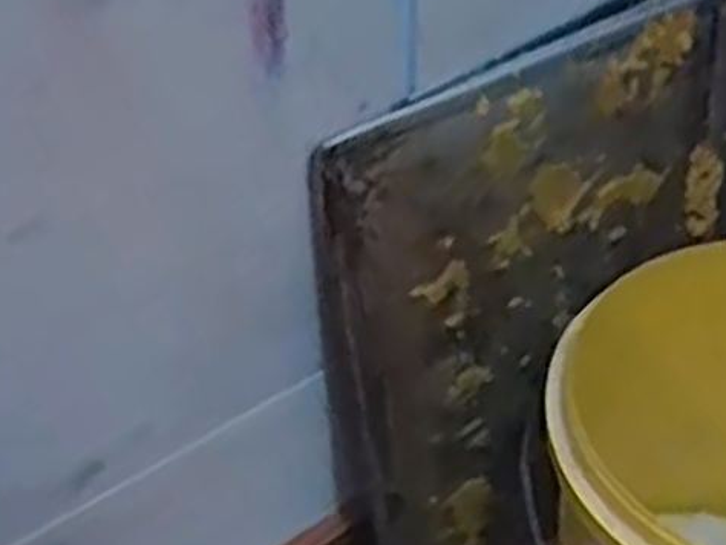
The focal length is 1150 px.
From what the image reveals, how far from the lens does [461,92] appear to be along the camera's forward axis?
0.67 m

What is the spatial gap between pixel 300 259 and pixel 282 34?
0.14 m

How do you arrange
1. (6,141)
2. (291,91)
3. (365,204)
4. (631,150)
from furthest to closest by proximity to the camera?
(631,150), (365,204), (291,91), (6,141)

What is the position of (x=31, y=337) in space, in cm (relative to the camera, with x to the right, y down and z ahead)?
(-17.4, 3.4, 60.9)

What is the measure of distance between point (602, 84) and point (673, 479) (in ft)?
1.09

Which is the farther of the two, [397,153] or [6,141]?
[397,153]

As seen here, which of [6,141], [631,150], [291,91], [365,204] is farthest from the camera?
[631,150]

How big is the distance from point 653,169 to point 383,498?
0.953 ft

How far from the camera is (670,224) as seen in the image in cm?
82.7

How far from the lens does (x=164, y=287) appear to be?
638mm

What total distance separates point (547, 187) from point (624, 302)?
104 millimetres

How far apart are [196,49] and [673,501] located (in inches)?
21.75

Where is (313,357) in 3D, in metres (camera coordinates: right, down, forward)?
(-0.032, 0.055, 0.742)

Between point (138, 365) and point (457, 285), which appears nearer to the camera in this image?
point (138, 365)

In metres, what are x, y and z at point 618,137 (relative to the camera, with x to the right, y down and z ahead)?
(0.166, -0.088, 0.754)

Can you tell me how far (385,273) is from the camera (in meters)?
0.70

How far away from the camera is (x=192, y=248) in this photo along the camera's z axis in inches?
24.96

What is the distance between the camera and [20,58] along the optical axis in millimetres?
498

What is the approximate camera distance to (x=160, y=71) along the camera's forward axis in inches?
21.89

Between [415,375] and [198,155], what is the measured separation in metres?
0.23

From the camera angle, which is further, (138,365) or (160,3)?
(138,365)

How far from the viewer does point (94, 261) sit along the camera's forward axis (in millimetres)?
604

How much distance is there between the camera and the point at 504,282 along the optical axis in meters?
0.76
